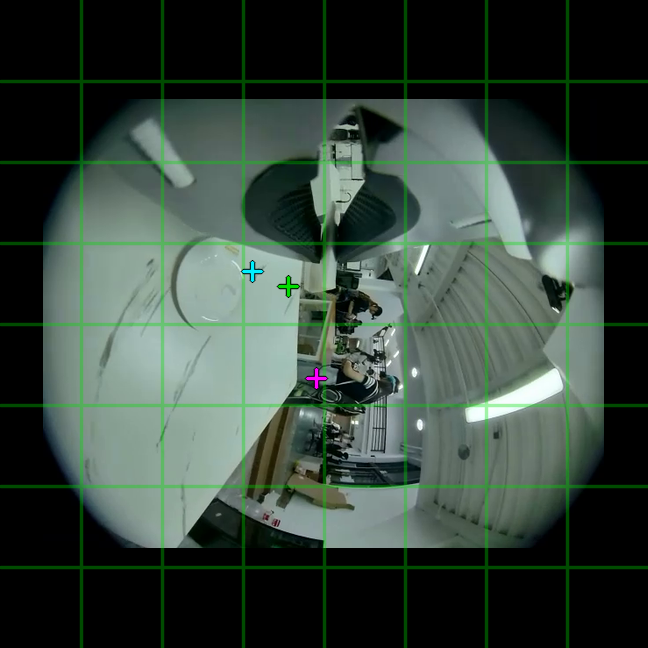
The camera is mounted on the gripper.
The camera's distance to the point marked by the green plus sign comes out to 0.462 meters.
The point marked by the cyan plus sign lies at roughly 0.267 meters from the camera.
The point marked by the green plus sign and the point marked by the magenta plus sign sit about 1.015 meters from each other.
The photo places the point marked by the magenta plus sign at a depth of 1.232 meters.
